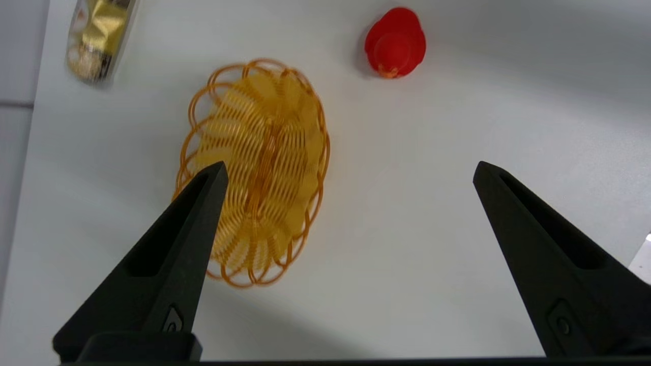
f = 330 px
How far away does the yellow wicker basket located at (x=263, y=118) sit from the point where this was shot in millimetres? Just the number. 280
